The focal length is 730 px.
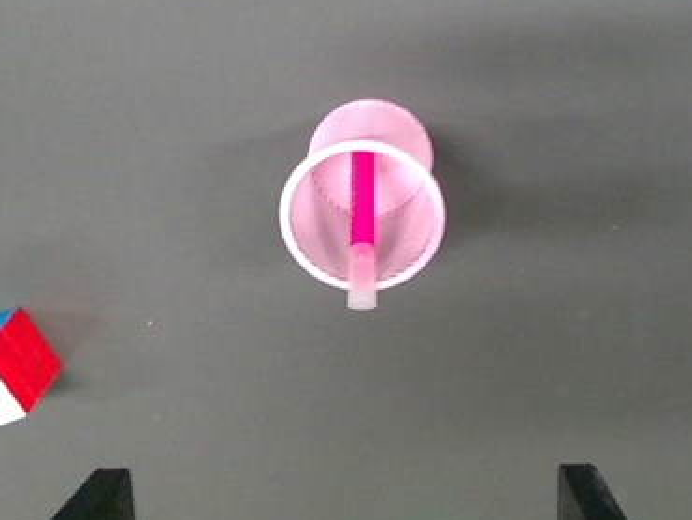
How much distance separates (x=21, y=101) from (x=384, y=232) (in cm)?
25.3

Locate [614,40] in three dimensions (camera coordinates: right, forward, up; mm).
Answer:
(167, 435, 137)

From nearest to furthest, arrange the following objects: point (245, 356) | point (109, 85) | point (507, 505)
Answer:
1. point (109, 85)
2. point (245, 356)
3. point (507, 505)

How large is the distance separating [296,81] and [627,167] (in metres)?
0.226

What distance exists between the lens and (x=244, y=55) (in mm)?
458

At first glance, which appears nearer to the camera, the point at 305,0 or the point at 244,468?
the point at 305,0

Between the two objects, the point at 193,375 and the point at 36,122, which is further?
the point at 193,375

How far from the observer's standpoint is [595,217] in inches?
19.28

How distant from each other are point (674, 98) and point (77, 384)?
48.8cm

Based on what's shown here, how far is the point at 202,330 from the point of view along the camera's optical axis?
55.6cm

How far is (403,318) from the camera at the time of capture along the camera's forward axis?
53.9cm

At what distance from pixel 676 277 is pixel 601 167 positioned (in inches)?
4.15

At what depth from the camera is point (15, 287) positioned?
0.551 metres

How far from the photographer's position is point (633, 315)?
0.522m

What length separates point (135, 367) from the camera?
57.7 centimetres

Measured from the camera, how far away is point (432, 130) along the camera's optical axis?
471 mm

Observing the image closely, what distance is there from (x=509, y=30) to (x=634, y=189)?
0.140m

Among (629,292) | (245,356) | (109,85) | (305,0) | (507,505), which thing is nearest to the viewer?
(305,0)

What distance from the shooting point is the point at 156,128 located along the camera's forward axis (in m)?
0.485

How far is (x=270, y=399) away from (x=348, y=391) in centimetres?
6.3

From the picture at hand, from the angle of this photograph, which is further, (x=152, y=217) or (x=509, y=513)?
(x=509, y=513)

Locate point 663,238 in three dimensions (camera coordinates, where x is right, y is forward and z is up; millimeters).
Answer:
(222, 493, 15)

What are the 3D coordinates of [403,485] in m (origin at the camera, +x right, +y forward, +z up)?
(0.049, 0.614, -0.190)
